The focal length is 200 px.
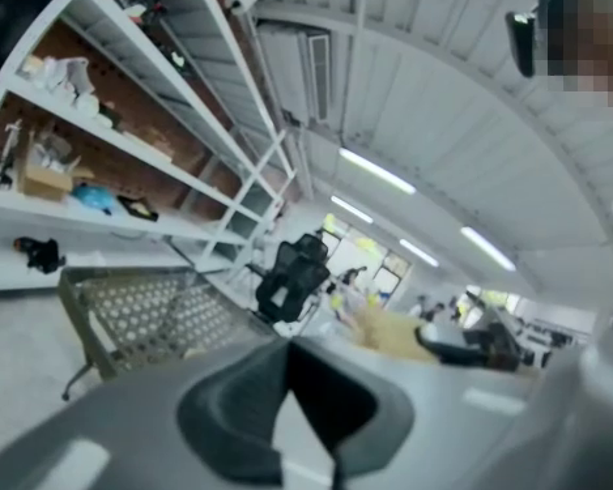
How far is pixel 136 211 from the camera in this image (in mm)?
979

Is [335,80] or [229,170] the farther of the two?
[229,170]

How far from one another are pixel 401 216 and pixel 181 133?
4380mm

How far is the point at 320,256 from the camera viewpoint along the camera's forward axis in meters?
1.590

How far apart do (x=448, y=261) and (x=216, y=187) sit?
501.1 cm

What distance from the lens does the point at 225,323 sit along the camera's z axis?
26.18 inches

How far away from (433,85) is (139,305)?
2.405 m

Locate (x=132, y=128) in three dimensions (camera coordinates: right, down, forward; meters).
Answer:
(-1.261, -0.858, 0.990)

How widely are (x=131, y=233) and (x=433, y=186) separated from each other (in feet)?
12.322

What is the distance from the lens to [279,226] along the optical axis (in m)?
4.942

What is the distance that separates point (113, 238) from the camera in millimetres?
1185

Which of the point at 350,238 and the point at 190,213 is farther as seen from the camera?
the point at 350,238

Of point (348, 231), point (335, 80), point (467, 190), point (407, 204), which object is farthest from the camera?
point (348, 231)

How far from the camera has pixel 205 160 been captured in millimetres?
1905

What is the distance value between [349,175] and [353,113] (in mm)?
1811

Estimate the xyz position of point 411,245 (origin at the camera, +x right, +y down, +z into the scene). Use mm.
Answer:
(2630, 13, 4715)

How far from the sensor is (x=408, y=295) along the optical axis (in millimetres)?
5602

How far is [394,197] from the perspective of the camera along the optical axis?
372.7 centimetres

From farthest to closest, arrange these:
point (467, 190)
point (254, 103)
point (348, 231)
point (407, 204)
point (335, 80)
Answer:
point (348, 231) > point (407, 204) > point (467, 190) > point (335, 80) > point (254, 103)

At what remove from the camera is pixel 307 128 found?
110.55 inches

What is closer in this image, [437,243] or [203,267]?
[203,267]

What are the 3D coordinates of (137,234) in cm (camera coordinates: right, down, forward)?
(-157.4, -8.7, 146.9)

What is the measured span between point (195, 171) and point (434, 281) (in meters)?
6.608
